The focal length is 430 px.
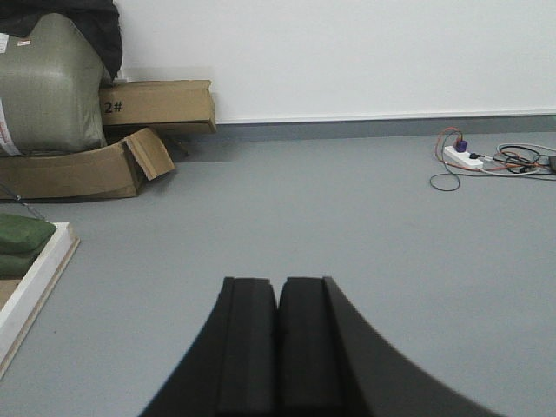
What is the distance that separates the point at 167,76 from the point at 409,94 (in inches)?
49.46

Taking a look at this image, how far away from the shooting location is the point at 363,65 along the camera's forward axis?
218.7cm

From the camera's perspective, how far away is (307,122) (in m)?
2.328

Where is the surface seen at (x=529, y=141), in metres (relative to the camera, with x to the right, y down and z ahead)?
(1.334, -0.285, 2.305)

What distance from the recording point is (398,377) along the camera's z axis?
81 mm

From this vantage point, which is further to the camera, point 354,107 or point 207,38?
point 354,107

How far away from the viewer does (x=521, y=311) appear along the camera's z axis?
1301 mm

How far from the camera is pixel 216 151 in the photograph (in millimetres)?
2283

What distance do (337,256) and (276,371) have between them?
1470mm

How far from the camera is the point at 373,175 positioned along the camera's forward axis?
2.036 m

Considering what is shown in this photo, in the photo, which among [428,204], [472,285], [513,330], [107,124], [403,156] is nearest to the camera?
[513,330]

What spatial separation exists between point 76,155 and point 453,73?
182.6 cm

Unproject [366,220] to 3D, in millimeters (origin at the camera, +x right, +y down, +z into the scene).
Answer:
(354, 101, 1722)

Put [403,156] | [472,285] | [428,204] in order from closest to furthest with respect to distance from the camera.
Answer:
[472,285], [428,204], [403,156]

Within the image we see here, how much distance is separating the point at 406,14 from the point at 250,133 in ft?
3.162

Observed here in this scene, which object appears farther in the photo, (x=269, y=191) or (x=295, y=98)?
(x=295, y=98)

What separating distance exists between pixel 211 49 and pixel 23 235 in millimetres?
1218

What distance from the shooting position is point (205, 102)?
78.00 inches

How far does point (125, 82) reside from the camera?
2122 mm

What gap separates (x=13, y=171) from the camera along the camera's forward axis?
5.824 feet

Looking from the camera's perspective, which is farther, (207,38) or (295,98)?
(295,98)

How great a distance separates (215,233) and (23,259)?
638mm

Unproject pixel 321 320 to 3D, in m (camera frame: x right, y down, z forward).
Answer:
(0.011, 0.031, 0.108)
